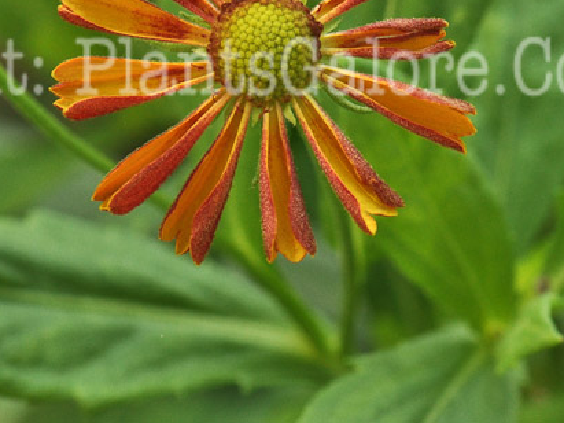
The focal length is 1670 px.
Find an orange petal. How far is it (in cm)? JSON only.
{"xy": [206, 190], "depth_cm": 18.0}
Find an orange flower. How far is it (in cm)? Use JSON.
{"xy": [249, 54], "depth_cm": 18.2}
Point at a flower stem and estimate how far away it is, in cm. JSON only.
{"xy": [69, 138], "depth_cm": 20.7}
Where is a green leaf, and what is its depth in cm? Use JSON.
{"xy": [553, 15], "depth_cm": 27.2}
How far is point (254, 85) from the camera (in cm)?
18.5
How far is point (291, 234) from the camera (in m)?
0.18
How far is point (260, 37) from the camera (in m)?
0.18
